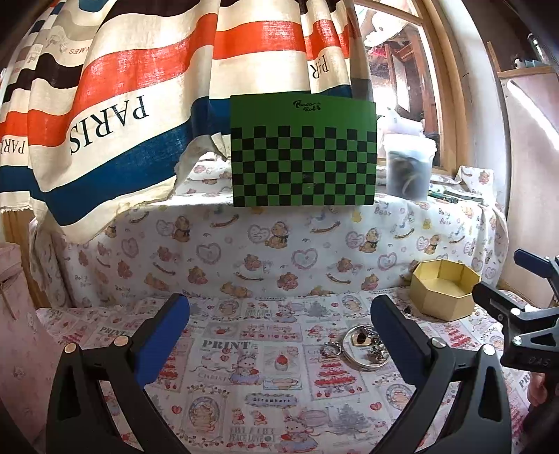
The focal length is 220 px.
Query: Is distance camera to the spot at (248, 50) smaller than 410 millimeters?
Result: Yes
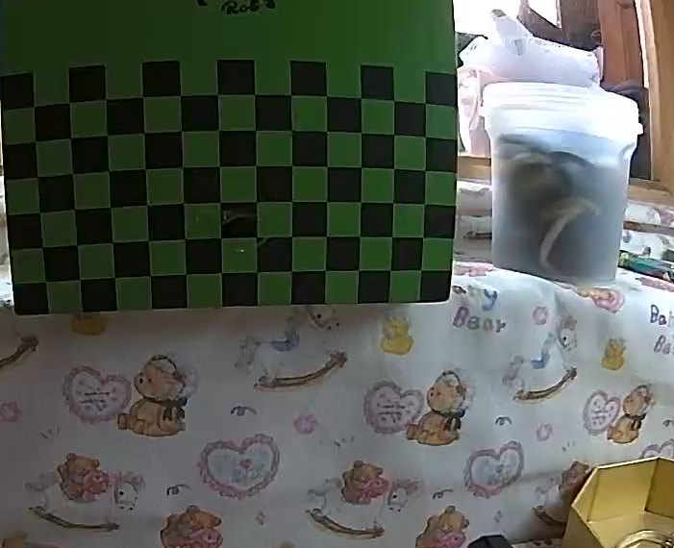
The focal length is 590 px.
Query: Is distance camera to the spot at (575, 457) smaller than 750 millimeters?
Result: Yes
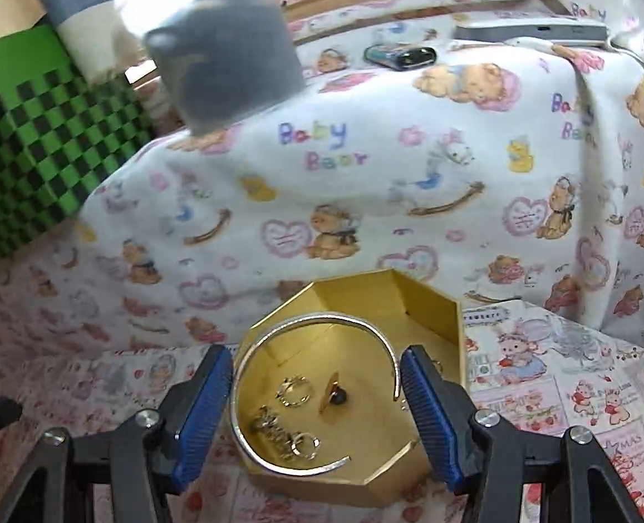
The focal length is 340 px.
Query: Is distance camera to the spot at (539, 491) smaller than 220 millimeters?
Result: Yes
